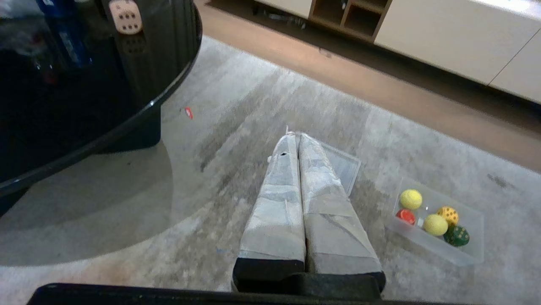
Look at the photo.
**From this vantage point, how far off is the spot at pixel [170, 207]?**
80.8 centimeters

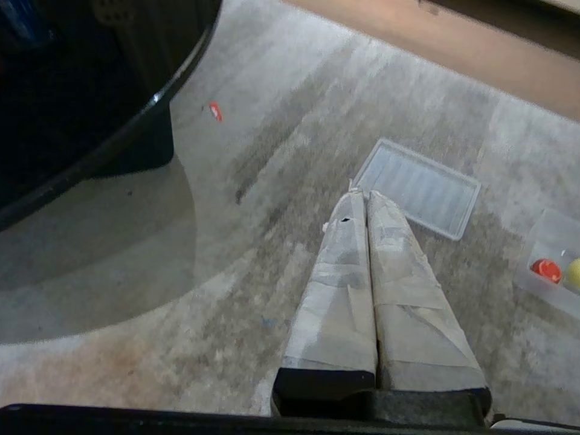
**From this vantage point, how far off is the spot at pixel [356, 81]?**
109.4 centimeters

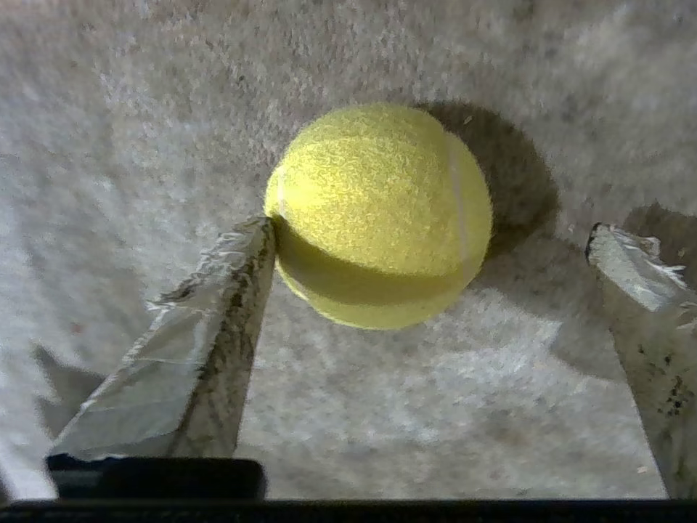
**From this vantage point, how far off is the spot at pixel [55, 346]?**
34.3 centimeters

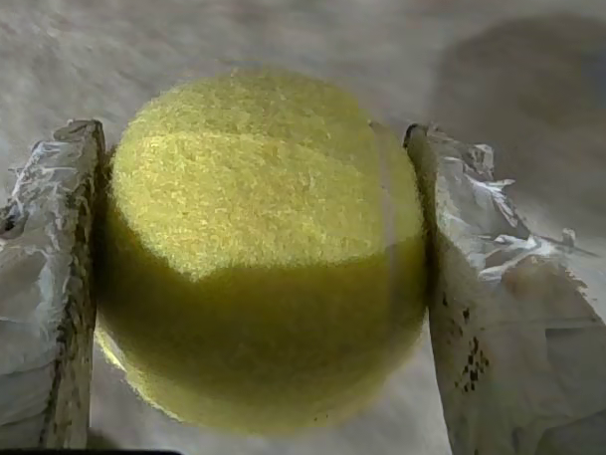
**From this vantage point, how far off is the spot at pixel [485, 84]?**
22.3 centimeters

